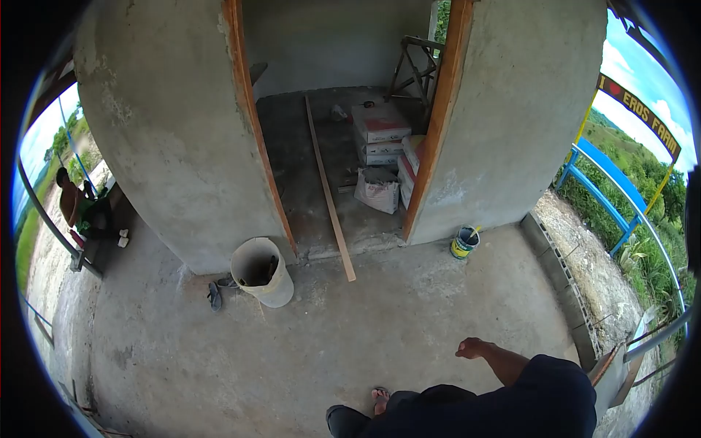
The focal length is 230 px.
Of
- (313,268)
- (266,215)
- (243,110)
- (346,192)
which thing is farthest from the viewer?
(346,192)

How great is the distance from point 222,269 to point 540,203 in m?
3.505

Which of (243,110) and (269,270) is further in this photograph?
(269,270)

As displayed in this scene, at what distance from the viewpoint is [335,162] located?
7.235 ft

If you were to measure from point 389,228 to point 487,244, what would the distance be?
86.8cm

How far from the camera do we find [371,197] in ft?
5.592

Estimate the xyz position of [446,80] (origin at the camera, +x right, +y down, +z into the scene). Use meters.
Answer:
(0.369, -0.575, 0.743)

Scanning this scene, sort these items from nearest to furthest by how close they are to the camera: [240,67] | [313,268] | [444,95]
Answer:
1. [240,67]
2. [444,95]
3. [313,268]

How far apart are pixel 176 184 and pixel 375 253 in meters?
1.348

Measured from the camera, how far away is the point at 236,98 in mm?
618

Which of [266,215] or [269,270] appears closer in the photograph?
[266,215]

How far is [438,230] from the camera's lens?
1.567 metres

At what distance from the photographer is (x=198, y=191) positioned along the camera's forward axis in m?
0.868

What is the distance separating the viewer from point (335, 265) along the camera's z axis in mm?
1549

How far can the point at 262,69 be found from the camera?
3.131 m

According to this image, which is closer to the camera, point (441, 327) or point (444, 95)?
point (444, 95)

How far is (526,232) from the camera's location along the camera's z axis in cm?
171.3

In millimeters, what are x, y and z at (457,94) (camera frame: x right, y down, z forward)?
(417, -522, 764)

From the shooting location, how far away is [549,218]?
2.004 metres

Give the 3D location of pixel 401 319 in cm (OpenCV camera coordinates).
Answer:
(27.8, 63.1, 130.8)

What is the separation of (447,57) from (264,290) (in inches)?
55.31

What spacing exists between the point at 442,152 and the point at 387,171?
72.9 cm

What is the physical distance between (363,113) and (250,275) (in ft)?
4.949
